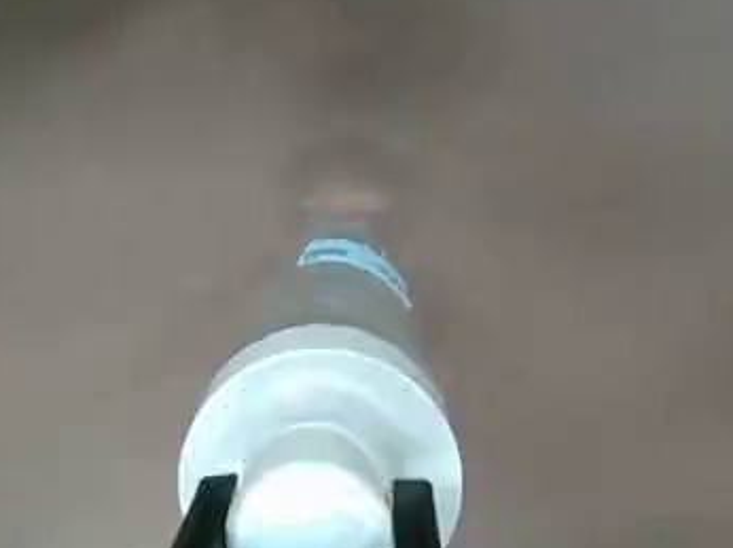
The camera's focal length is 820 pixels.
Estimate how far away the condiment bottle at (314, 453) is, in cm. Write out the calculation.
Actual size ≈ 6.0 cm
Opposite edges: (206, 396), (453, 526)
Size in the image = sqrt((453 - 206)^2 + (526 - 396)^2) = 279 px
Depth = focal length * actual size / size in the image = 820 * 6.0 / 279 = 17.6 cm
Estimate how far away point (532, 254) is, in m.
0.432
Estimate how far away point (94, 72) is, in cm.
41.3
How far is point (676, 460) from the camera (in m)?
0.448
